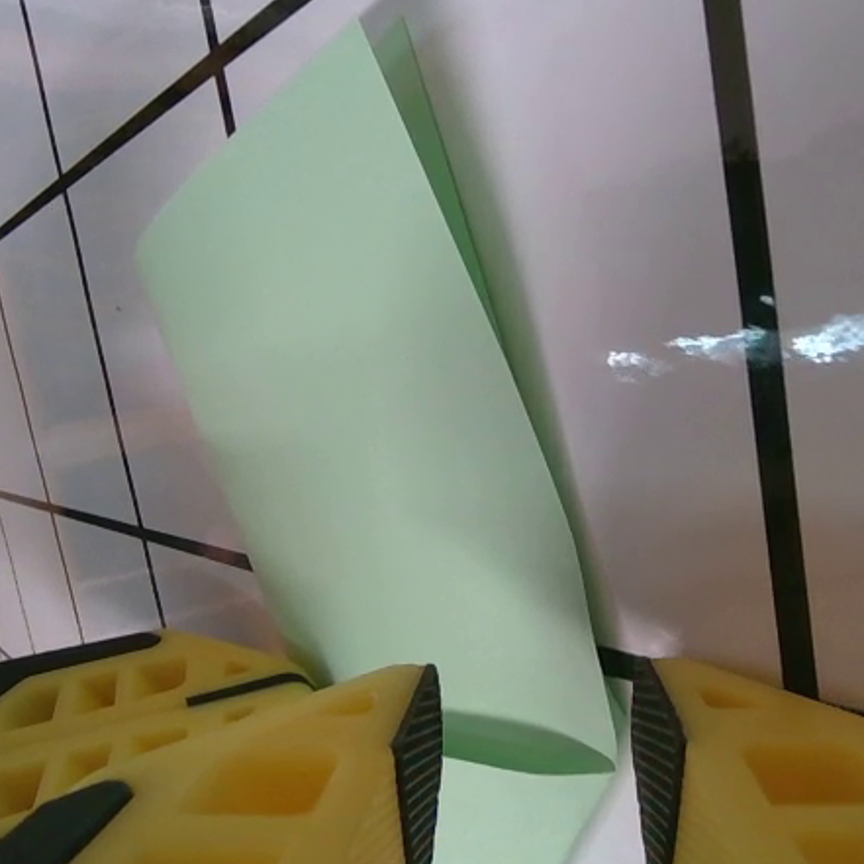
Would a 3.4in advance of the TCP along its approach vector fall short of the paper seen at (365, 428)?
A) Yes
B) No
B) No
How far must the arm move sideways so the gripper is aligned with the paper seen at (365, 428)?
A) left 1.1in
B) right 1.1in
A) left 1.1in
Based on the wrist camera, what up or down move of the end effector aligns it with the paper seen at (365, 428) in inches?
Up 0.5in
